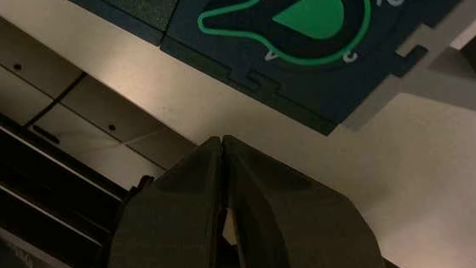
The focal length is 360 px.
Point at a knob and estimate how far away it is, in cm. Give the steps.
Location: (307, 18)
Opposite edges: (206, 10), (370, 10)
Apparent size = 370 - 206 = 164 px
Actual size ≈ 6.1 cm
Depth = focal length * actual size / apparent size = 360 * 6.1 / 164 = 13.4 cm
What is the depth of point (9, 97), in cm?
48.3
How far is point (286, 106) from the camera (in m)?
0.184
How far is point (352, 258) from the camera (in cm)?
6.9
